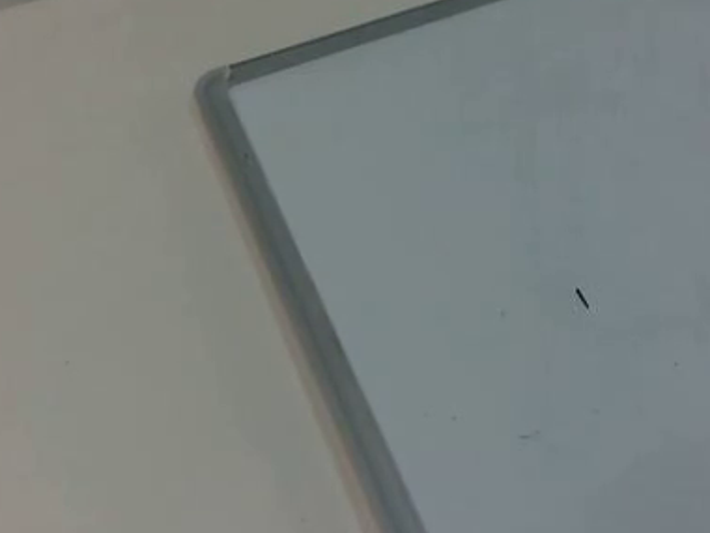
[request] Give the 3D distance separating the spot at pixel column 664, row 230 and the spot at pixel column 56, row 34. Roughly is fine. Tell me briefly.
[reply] approx 15 inches
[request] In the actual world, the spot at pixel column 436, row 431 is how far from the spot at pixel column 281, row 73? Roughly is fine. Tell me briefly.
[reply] Around 10 inches.
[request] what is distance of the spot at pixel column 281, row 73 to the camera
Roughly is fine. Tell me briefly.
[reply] Maybe 25 inches.
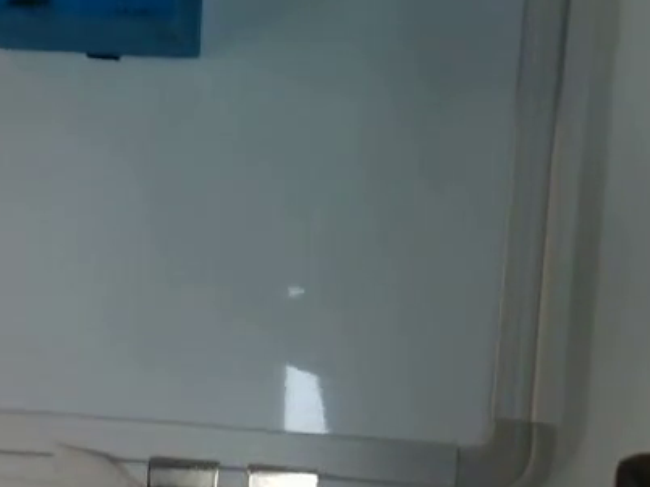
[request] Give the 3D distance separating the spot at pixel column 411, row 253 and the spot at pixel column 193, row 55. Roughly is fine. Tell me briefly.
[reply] approx 3 inches
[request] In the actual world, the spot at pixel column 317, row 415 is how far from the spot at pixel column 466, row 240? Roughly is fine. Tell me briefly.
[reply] Around 2 inches.
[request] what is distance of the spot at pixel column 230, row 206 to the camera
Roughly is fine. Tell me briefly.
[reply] Maybe 10 inches.
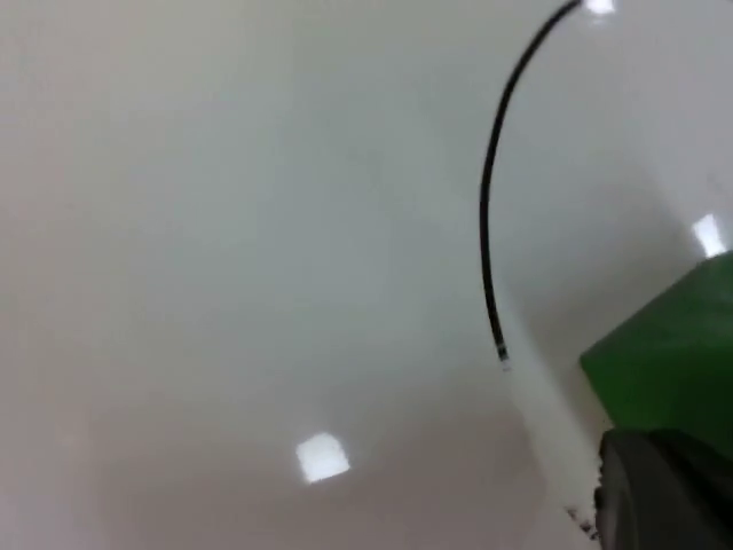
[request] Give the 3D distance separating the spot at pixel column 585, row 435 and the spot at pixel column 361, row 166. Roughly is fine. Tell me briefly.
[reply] approx 3 inches
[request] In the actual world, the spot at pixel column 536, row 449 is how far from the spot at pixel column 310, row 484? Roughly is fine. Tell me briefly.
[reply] Around 2 inches.
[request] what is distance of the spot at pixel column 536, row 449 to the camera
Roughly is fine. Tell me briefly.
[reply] Maybe 6 inches.
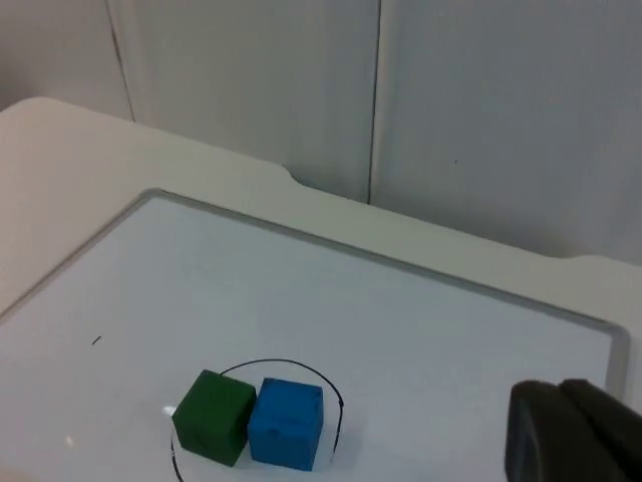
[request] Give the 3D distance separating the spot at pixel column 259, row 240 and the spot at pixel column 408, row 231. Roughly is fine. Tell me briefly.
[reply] approx 7 inches
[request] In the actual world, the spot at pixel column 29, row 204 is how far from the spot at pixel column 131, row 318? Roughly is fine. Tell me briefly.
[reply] Around 11 inches.
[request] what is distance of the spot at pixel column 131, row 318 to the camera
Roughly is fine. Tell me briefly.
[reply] Maybe 25 inches.
